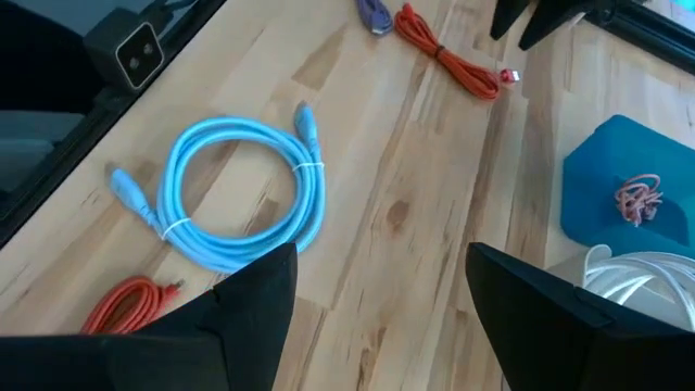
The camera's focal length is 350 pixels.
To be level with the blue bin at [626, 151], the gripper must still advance 26.9 cm.
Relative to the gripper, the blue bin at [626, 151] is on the right.
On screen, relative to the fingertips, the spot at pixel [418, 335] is lower.
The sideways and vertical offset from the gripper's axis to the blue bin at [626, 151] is 27.8 cm to the right and 3.0 cm down.
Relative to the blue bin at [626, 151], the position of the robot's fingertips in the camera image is lower.
